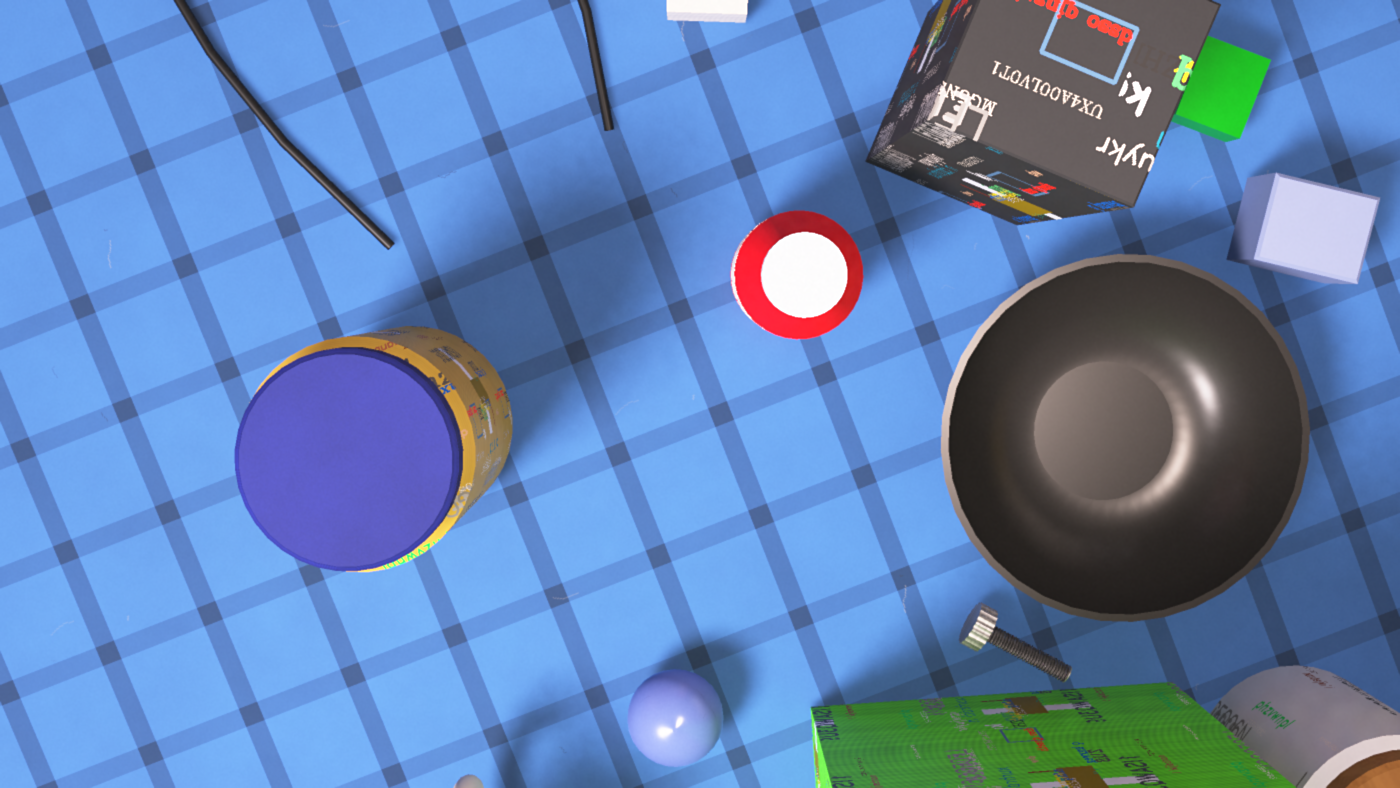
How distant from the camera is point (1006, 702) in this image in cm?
73.4

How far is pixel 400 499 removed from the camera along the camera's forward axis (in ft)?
1.945

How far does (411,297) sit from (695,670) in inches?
7.79

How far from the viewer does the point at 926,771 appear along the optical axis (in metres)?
0.643

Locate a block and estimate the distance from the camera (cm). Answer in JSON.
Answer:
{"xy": [1221, 90], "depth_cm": 71.4}

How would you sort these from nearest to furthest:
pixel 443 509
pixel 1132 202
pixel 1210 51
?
pixel 1132 202
pixel 443 509
pixel 1210 51

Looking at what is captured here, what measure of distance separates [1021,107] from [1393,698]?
0.363 meters

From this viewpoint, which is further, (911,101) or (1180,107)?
(1180,107)

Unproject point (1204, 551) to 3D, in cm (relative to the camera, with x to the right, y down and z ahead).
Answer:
(20.7, 6.5, 72.4)

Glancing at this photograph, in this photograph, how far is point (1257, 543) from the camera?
70.8 cm

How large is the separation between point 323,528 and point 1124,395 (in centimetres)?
34.0

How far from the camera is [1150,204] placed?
28.98 inches

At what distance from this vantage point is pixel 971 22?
0.535 m

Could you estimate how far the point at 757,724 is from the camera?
750 millimetres

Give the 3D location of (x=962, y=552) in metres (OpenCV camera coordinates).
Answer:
(0.111, 0.067, 0.746)

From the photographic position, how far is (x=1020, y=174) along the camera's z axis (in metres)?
0.572

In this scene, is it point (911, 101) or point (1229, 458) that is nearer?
point (911, 101)

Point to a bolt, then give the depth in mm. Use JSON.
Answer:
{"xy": [987, 631], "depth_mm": 729}

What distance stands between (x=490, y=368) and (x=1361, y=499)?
0.370 meters
